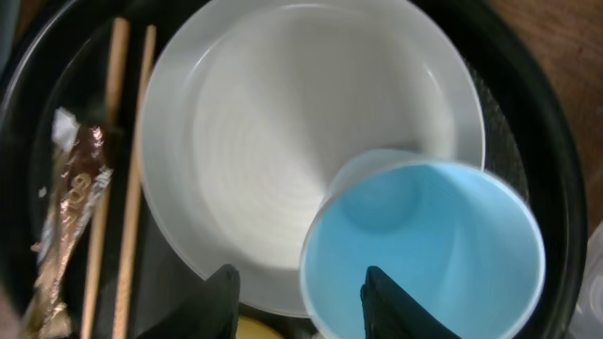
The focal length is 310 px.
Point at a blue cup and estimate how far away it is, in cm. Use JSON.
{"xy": [421, 217], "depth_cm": 16.7}
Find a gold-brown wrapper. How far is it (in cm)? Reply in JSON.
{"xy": [80, 182], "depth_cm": 18.0}
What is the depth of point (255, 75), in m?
0.175
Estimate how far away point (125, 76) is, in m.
0.186
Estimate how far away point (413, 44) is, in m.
0.153
